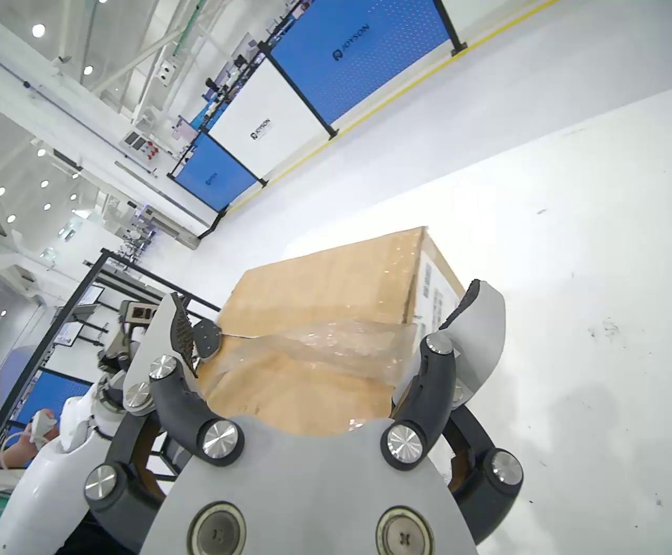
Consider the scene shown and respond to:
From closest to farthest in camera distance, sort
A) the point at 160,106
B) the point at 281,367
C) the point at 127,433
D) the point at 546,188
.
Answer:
the point at 127,433 < the point at 281,367 < the point at 546,188 < the point at 160,106

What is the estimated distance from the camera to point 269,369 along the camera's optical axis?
0.271m

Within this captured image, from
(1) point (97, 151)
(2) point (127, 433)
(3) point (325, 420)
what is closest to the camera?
(2) point (127, 433)

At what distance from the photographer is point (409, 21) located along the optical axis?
2013 millimetres

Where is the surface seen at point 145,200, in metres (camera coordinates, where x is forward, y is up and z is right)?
(3.917, 1.143, -2.905)

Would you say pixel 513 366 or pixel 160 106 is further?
pixel 160 106

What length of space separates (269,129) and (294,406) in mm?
3652

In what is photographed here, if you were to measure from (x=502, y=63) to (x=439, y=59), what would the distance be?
2.417ft

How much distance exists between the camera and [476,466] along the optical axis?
69 millimetres

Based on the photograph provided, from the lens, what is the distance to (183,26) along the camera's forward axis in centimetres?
333.0

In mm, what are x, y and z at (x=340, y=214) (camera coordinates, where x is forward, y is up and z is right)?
(2020, 457, 90)

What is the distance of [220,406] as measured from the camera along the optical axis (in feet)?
0.946

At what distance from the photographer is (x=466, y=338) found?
8.1cm

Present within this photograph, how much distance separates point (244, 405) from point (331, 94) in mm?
3188

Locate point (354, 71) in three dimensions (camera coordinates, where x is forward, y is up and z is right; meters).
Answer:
(2.438, 2.017, 0.261)

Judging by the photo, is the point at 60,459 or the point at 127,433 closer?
the point at 127,433

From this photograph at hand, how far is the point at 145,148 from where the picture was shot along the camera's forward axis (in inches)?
143.61

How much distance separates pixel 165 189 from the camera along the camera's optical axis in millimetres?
4104

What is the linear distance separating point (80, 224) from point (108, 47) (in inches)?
112.87

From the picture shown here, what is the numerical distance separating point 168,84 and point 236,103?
1882mm

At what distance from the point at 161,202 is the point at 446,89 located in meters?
4.234

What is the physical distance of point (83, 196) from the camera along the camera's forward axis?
169.42 inches

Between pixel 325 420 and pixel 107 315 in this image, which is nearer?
pixel 325 420
